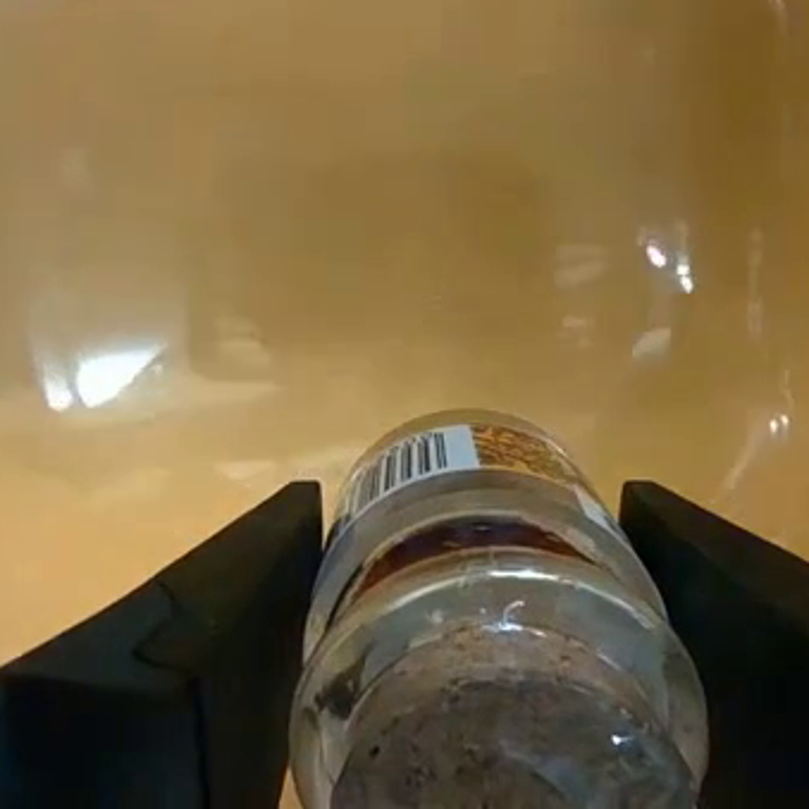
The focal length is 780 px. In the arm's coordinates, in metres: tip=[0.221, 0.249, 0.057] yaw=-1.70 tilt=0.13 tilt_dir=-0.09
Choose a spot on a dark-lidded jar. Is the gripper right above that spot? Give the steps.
Dark-lidded jar: at (502, 686)
Where the gripper would land: (480, 522)
Offset right in the picture ≈ -0.002 m
Offset up in the picture ≈ 0.007 m (measured in the arm's xy plane; from this camera angle, the point appears below the landing spot)
Picture right, in the arm's axes = (cos(yaw), sin(yaw)) = (cos(-1.70), sin(-1.70)) = (-0.129, -0.992)
Picture up, in the arm's axes = (-sin(yaw), cos(yaw)) = (0.992, -0.129)
Move = offset right × picture right + offset up × picture up = -0.002 × (-0.129, -0.992) + 0.007 × (0.992, -0.129) = (0.007, 0.001) m
New position = tip + move = (0.221, 0.249) + (0.007, 0.001) = (0.228, 0.250) m
Length of the move = √(0.007² + 0.001²) = 0.007 m
Lined up (within 0.02 m)? 0.007 < 0.02, so yes
